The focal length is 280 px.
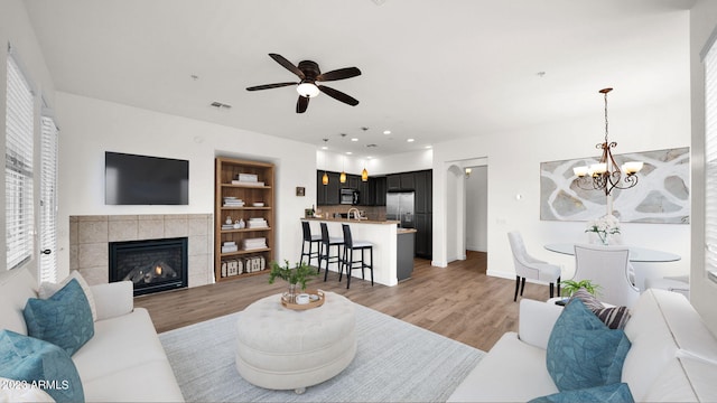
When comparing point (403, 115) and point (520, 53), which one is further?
point (403, 115)

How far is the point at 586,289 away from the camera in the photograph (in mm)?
1719

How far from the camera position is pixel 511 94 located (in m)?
3.34

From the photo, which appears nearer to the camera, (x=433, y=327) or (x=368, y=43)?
(x=368, y=43)

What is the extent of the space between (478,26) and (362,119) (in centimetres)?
238

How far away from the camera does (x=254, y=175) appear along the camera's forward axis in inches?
216

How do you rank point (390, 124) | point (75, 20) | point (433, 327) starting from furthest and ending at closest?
point (390, 124), point (433, 327), point (75, 20)

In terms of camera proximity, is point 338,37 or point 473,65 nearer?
point 338,37

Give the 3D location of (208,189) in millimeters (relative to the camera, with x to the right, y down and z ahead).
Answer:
(-2445, -192, 4582)

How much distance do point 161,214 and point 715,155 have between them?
5.49 m

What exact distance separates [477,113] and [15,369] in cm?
456

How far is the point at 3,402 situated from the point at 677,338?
2.02 metres

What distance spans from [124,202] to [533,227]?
613 centimetres

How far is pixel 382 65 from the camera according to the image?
8.87 feet

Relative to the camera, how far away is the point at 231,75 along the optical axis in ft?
9.65

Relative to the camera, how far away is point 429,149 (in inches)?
264

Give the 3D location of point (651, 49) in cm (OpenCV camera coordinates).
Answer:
(250, -130, 239)

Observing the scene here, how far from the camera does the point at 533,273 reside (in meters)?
3.52

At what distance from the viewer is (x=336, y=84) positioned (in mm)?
3137

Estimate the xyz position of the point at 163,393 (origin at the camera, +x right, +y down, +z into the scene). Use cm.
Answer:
(-91, 89, 130)

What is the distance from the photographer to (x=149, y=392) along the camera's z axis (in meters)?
1.29

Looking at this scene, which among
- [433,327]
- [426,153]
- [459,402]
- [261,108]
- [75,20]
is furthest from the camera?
[426,153]

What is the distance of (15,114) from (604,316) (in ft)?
12.3
